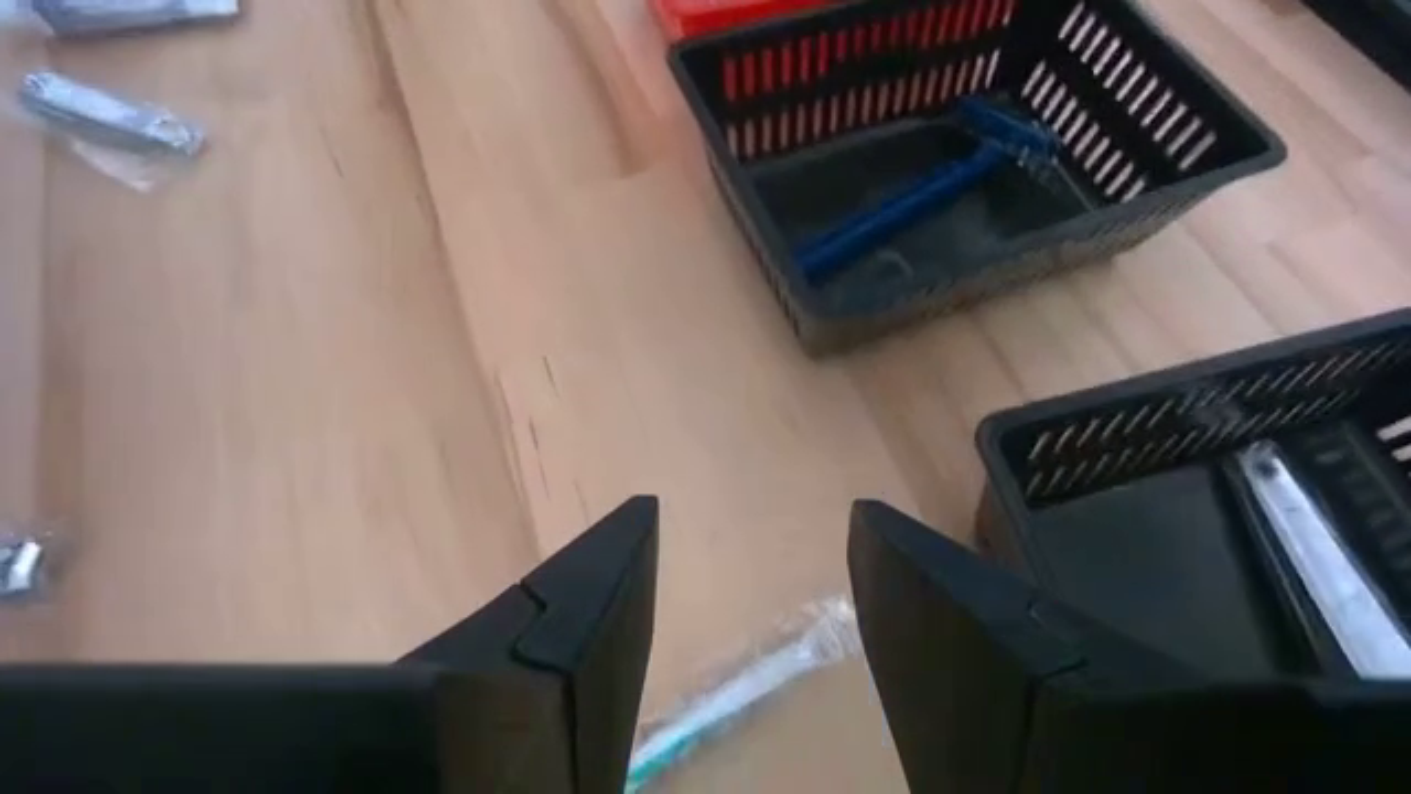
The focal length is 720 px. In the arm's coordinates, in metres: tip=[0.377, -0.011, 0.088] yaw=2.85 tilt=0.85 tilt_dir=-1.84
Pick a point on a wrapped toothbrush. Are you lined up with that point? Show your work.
Wrapped toothbrush: at (739, 695)
Spot straight below the gripper: (749, 643)
Error right in the image ~ -0.003 m
Error up in the image ~ -0.014 m
Image right, in the arm's axes = (cos(yaw), sin(yaw)) = (cos(2.85), sin(2.85)) = (-0.958, 0.287)
Image up, in the arm's axes = (-sin(yaw), cos(yaw)) = (-0.287, -0.958)
Move = error right * image right + error up * image up = -0.003 * (-0.958, 0.287) + (-0.014) * (-0.287, -0.958) = (0.007, 0.013) m
Goal = tip + move = (0.377, -0.011) + (0.007, 0.013) = (0.384, 0.002) m
Distance to move = sqrt(0.007**2 + 0.013**2) = 0.015 m
Lined up (within 0.02 m)? 0.015 < 0.02, so yes
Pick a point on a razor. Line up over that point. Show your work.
Razor: at (916, 197)
Spot straight below the gripper: (749, 643)
Error right in the image ~ 0.063 m
Error up in the image ~ 0.151 m
Image right, in the arm's axes = (cos(yaw), sin(yaw)) = (cos(2.85), sin(2.85)) = (-0.958, 0.287)
Image up, in the arm's axes = (-sin(yaw), cos(yaw)) = (-0.287, -0.958)
Move = error right * image right + error up * image up = 0.063 * (-0.958, 0.287) + 0.151 * (-0.287, -0.958) = (-0.104, -0.127) m
Goal = tip + move = (0.377, -0.011) + (-0.104, -0.127) = (0.273, -0.138) m
Distance to move = sqrt((-0.104)**2 + (-0.127)**2) = 0.164 m
Lined up to begin with (within 0.02 m)? 0.164 >= 0.02, so no
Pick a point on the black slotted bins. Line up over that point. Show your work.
Black slotted bins: at (1147, 153)
Spot straight below the gripper: (749, 643)
Error right in the image ~ 0.138 m
Error up in the image ~ 0.153 m
Image right, in the arm's axes = (cos(yaw), sin(yaw)) = (cos(2.85), sin(2.85)) = (-0.958, 0.287)
Image up, in the arm's axes = (-sin(yaw), cos(yaw)) = (-0.287, -0.958)
Move = error right * image right + error up * image up = 0.138 * (-0.958, 0.287) + 0.153 * (-0.287, -0.958) = (-0.176, -0.107) m
Goal = tip + move = (0.377, -0.011) + (-0.176, -0.107) = (0.201, -0.118) m
Distance to move = sqrt((-0.176)**2 + (-0.107)**2) = 0.206 m
Lined up to begin with (within 0.02 m)? 0.206 >= 0.02, so no
